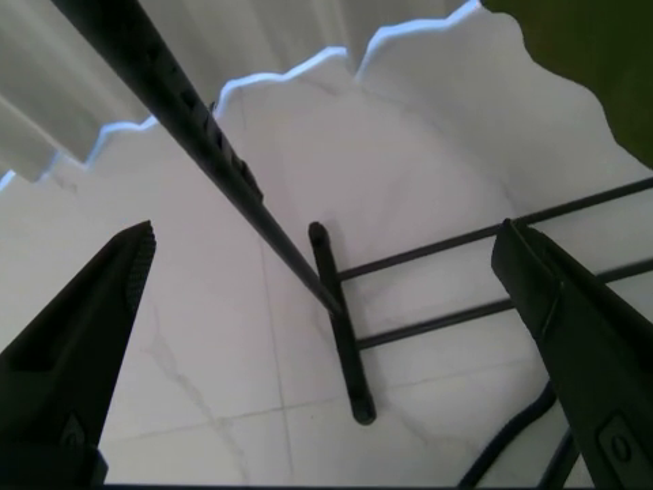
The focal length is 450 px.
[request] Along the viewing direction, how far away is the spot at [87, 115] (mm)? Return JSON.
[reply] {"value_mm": 1139}
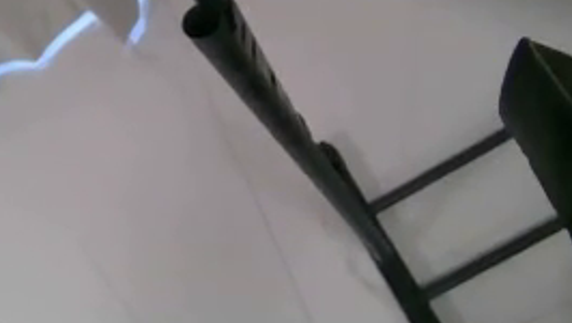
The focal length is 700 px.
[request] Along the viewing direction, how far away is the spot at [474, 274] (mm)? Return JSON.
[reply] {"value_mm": 1038}
